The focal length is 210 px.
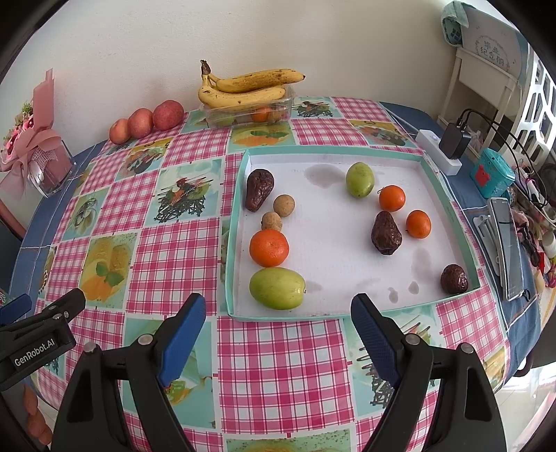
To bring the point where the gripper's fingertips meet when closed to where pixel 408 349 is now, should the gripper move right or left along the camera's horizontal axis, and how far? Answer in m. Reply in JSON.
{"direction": "right", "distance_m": 0.049}

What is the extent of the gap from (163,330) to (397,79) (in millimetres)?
691

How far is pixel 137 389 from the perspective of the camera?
0.141ft

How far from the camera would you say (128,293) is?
0.699 ft

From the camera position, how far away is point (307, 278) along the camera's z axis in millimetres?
216

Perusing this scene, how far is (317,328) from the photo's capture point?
0.191m

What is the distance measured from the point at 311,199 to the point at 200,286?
6.76 inches

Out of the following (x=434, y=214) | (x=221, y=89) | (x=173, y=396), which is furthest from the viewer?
(x=221, y=89)

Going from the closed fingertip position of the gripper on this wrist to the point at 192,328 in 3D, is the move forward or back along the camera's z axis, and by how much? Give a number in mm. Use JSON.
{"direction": "back", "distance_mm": 41}

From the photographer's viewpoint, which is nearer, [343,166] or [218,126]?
[343,166]

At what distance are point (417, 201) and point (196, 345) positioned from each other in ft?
1.119

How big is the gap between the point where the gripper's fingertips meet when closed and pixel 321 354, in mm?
95

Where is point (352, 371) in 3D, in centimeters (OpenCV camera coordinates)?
(7.2, 12.5, 16.4)

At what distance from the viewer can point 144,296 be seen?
0.212m

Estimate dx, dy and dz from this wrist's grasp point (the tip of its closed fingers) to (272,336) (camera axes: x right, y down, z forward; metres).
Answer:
(-0.005, 0.057, 0.060)

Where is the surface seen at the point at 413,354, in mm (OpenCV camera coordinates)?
(50, 42, 58)

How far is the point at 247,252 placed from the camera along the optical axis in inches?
9.21

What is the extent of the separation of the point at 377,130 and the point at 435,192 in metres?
0.194

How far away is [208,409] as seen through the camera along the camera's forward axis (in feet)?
0.483

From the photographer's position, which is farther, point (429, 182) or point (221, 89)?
point (221, 89)

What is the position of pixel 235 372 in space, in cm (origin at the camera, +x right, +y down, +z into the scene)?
(-3.9, 12.5, 17.0)

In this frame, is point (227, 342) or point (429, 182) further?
point (429, 182)

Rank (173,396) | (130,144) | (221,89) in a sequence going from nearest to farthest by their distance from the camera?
(173,396)
(221,89)
(130,144)

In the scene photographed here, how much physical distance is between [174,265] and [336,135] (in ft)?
1.085

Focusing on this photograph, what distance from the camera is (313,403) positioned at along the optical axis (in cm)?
15.0

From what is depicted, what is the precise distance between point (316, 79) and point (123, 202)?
1.675ft

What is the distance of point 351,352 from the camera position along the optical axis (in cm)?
17.5
